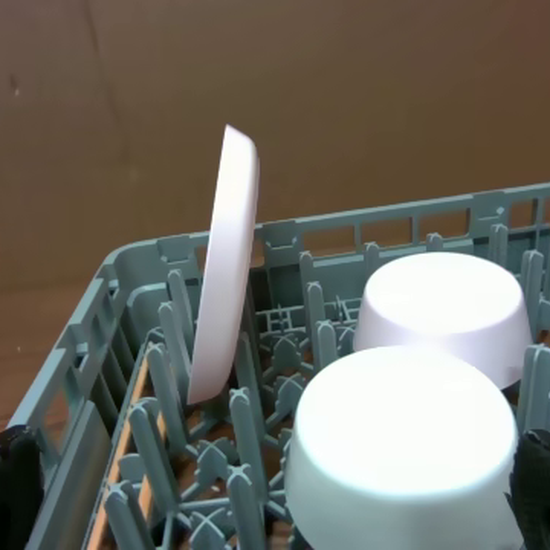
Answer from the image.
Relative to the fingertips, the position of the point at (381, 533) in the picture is lower.
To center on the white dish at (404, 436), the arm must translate right.
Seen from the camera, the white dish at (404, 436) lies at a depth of 21.3 cm.
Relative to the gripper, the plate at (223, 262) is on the left.
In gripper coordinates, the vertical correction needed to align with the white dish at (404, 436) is 8.1 cm down.
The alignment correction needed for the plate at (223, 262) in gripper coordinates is 2.7 cm left and 2.8 cm down.
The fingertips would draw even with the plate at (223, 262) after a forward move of 15.9 cm.
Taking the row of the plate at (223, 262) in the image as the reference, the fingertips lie below it.
